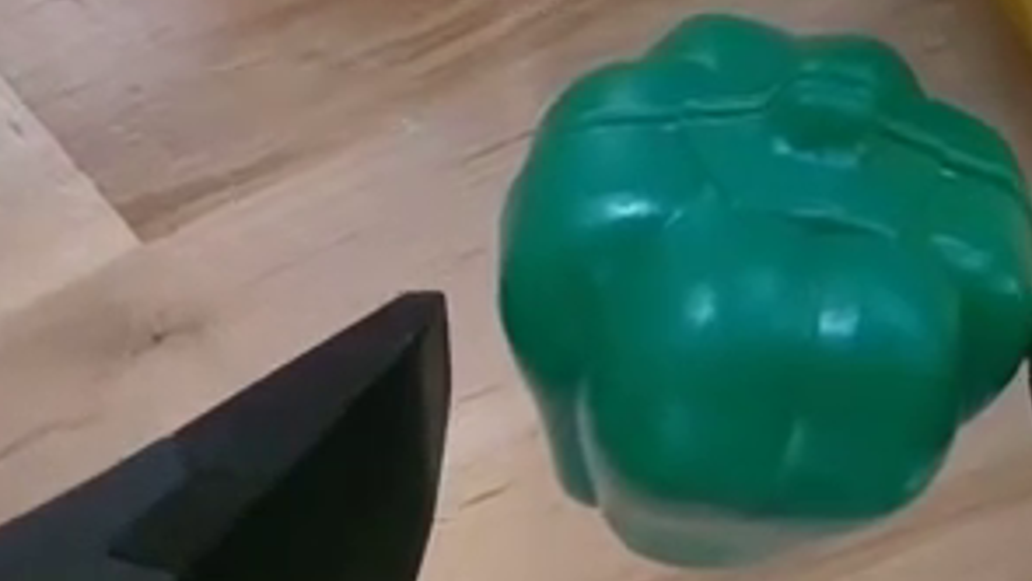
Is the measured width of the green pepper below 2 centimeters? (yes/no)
No
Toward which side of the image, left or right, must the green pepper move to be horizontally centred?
Left
